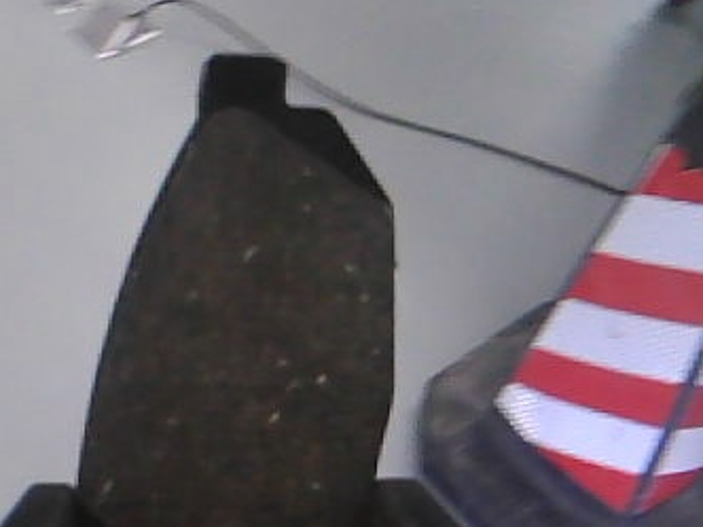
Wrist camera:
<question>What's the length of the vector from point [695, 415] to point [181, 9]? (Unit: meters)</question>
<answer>~1.212 m</answer>
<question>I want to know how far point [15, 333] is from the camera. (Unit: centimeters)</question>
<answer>Roughly 136.4 cm.</answer>
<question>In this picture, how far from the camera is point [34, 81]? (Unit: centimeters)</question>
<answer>Its depth is about 173.0 cm.</answer>
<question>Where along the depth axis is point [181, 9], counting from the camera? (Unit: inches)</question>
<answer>The camera is 74.7 in from point [181, 9].</answer>
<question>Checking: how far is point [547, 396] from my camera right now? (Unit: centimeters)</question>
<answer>Close to 116.4 cm.</answer>
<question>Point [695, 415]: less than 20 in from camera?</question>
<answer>No.</answer>
